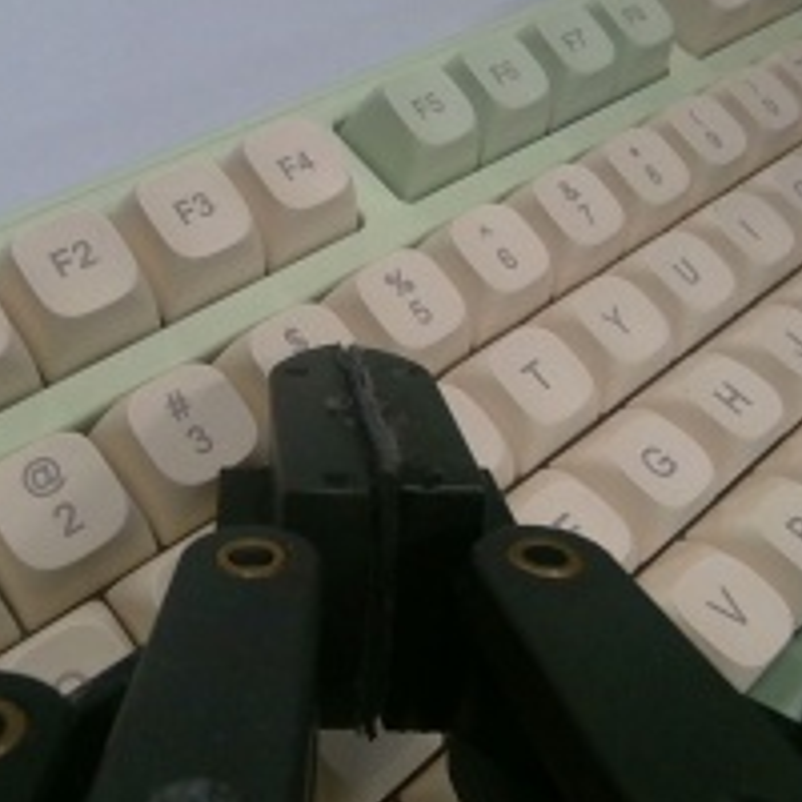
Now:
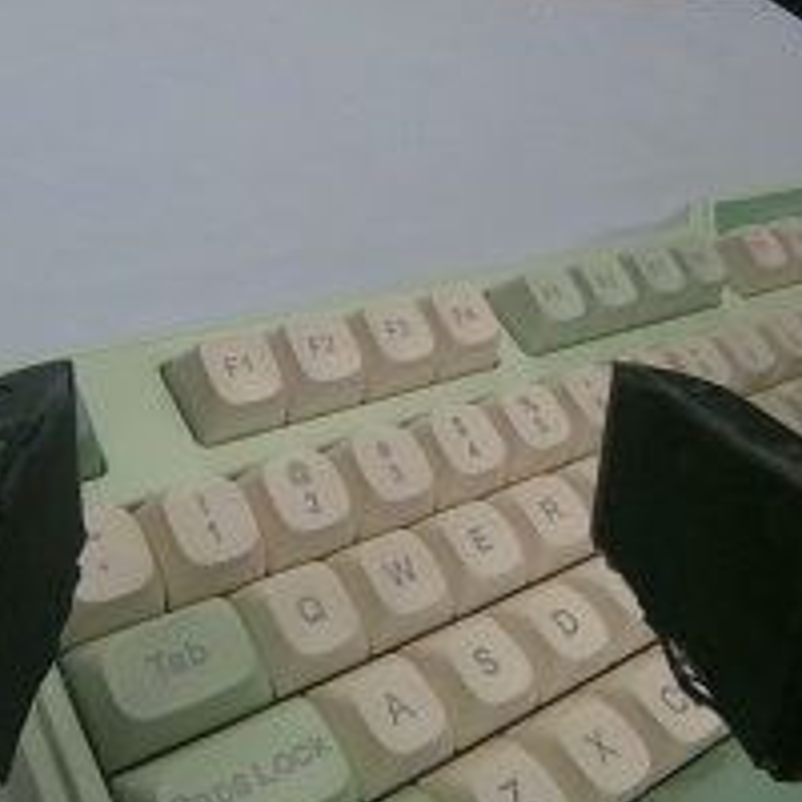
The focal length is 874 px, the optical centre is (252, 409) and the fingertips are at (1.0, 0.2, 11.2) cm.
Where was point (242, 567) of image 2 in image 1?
out of view
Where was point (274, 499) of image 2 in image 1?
[2, 528]
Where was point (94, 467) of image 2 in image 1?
out of view
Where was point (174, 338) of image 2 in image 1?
out of view
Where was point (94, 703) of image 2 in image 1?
out of view
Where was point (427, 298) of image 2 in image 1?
[236, 153]
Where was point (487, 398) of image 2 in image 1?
[338, 288]
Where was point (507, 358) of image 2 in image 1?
[373, 214]
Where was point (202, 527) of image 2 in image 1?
out of view
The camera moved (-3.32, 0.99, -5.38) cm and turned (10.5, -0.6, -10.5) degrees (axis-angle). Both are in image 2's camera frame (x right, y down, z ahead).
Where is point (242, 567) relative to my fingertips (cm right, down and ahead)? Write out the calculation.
In image 1: out of view, so can't triangulate
Depth ≈ 13.9 cm
Right of the camera = (x - centre x) · depth / focal length = (242 - 252) · 13.9 / 874 = -0.2 cm
Down from the camera = (y - centre y) · depth / focal length = (567 - 409) · 13.9 / 874 = 2.5 cm
Offset = (right, down, depth) - fingertips = (-0.2, 2.5, 13.9) - (1.0, 0.2, 11.2) = (-1.2, 2.3, 2.7) cm
Is that point where the fingertips would close? no
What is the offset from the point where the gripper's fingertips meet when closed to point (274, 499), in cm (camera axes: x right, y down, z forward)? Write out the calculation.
In image 1: (2, 528)
Lens distortion: small
With the camera's turn undone = (2, 528) rotated by (-10.5, 0.6, 10.5) degrees = (-31, 646)
Parallax in x = -31 - 274 = -305 px
Pixels from centre = -31 - 252 = -283 px
Depth = (focal length · move right - pixels from centre · move ahead) / parallax = (874 · (-3.32) - (-283) · (-5.38)) / (-305) = (-2901.68 - 1522.54) / (-305) = -4424.22 / (-305) = 14.5 cm
Right of the camera = (x - centre x) · depth / focal length = (274 - 252) · 14.5 / 874 = 0.4 cm
Down from the camera = (y - centre y) · depth / focal length = (499 - 409) · 14.5 / 874 = 1.5 cm
Offset = (right, down, depth) - fingertips = (0.4, 1.5, 14.5) - (1.0, 0.2, 11.2) = (-0.6, 1.3, 3.3) cm
Is that point where the fingertips would close? no
